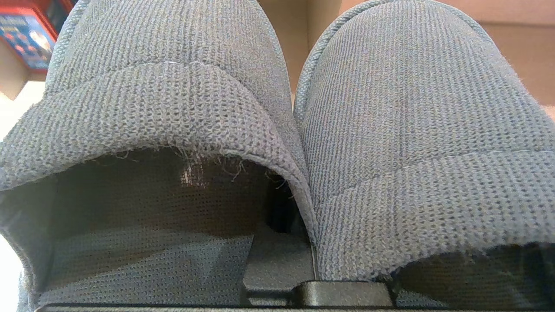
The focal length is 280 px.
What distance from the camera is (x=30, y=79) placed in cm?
72.8

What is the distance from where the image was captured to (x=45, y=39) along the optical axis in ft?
2.193

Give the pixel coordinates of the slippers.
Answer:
(278, 108)

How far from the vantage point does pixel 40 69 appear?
0.738 meters
